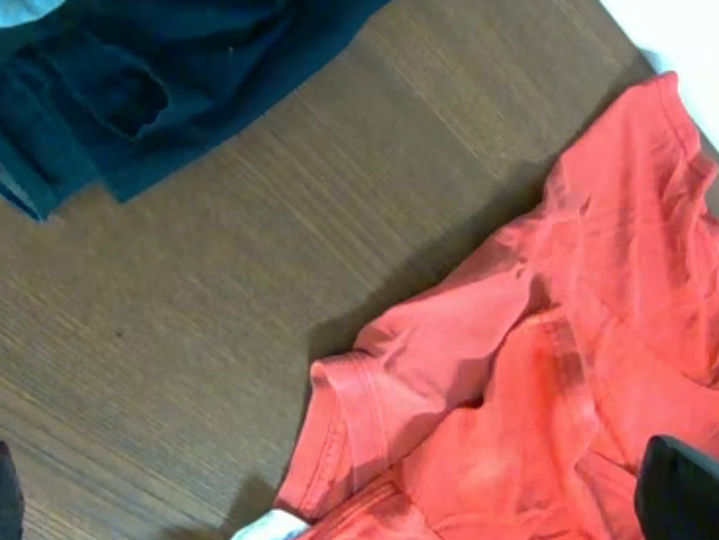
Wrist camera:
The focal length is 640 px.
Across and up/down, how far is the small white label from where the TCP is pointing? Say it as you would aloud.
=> Left three centimetres, down twenty centimetres.
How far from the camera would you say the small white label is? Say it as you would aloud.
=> Thirty-two centimetres.
